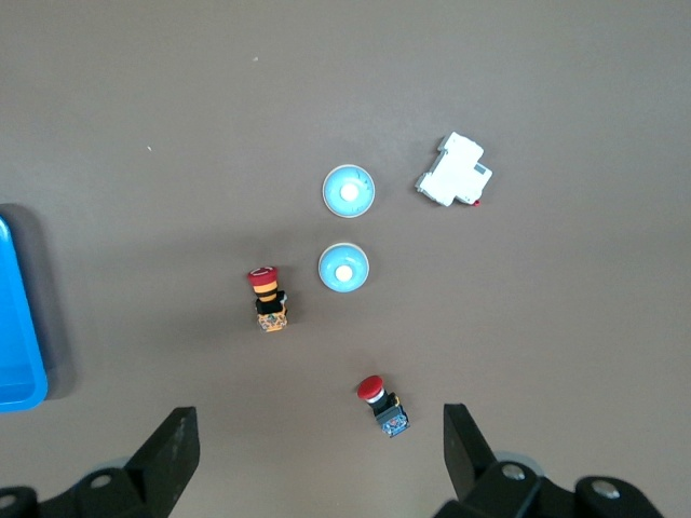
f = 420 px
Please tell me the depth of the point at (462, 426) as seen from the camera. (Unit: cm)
12.9 centimetres
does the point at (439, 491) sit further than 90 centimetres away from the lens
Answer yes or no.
no
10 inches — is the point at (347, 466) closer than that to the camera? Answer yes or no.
no
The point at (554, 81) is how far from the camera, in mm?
500 millimetres
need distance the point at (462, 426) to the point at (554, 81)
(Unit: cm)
50.6 centimetres
